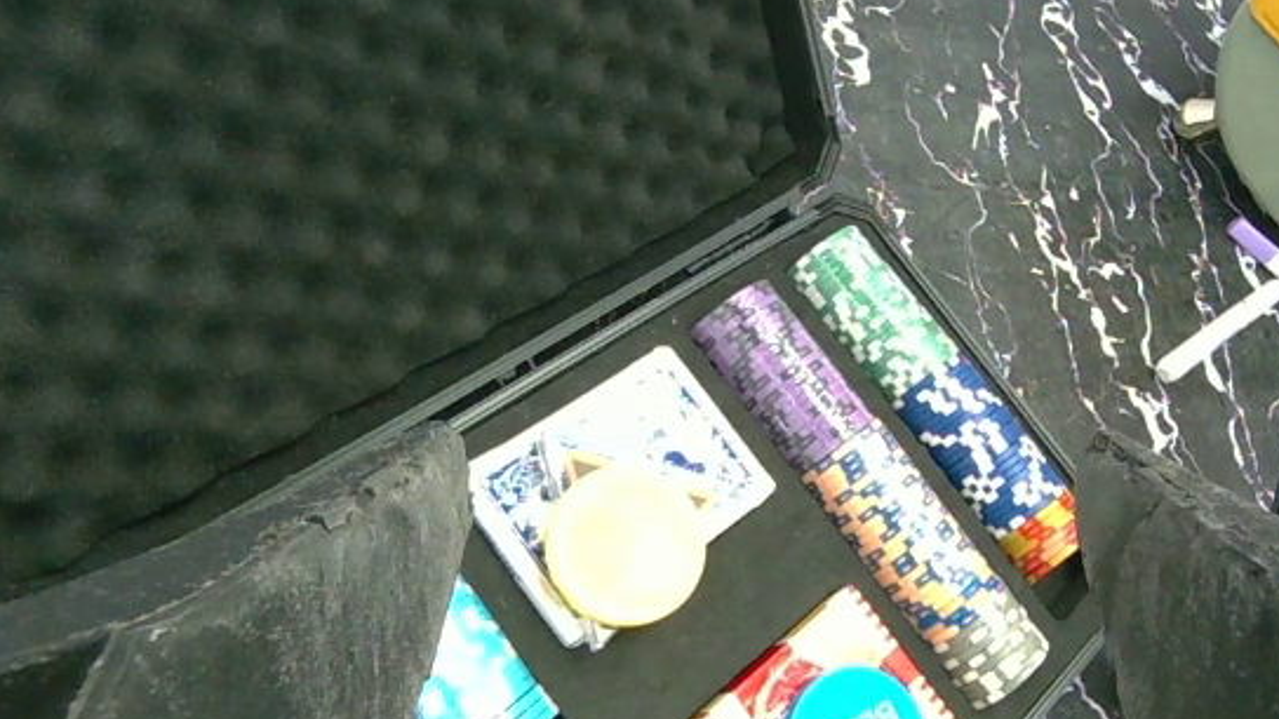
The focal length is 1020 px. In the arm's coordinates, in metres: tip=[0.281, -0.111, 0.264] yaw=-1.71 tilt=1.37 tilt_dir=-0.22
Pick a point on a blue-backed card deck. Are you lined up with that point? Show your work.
Blue-backed card deck: pixel (647, 419)
Spot straight below the gripper: (527, 655)
Error right in the picture ≈ 0.030 m
Error up in the picture ≈ 0.080 m
Picture right, in the arm's axes = (cos(yaw), sin(yaw)) = (cos(-1.71), sin(-1.71)) = (-0.139, -0.990)
Picture up, in the arm's axes = (-sin(yaw), cos(yaw)) = (0.990, -0.139)
Move = error right * picture right + error up * picture up = 0.030 * (-0.139, -0.990) + 0.080 * (0.990, -0.139) = (0.075, -0.041) m
New position = tip + move = (0.281, -0.111) + (0.075, -0.041) = (0.356, -0.152) m
Distance to move = sqrt(0.075^2 + (-0.041)^2) = 0.085 m
Lined up (within 0.02 m)? 0.085 >= 0.02, so no
